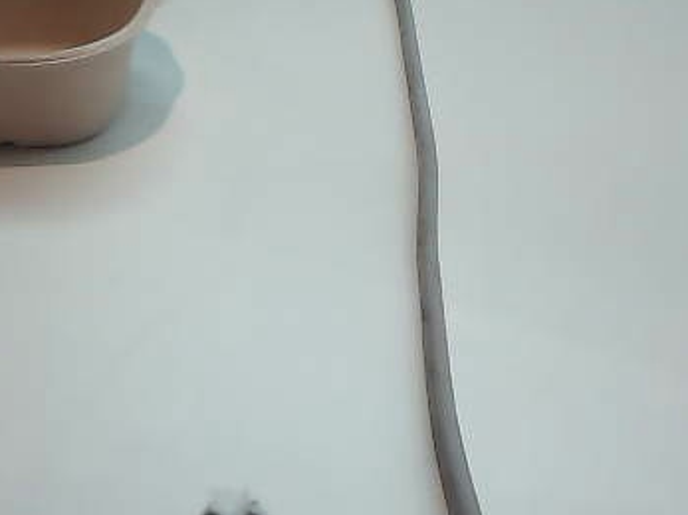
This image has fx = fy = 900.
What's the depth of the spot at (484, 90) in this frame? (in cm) 39.3 centimeters
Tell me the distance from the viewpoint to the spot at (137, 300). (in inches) 11.5 inches
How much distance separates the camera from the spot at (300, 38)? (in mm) 422 millimeters
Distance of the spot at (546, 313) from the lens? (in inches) 11.6 inches
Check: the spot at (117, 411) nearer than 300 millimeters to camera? yep
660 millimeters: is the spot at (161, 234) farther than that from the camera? nope
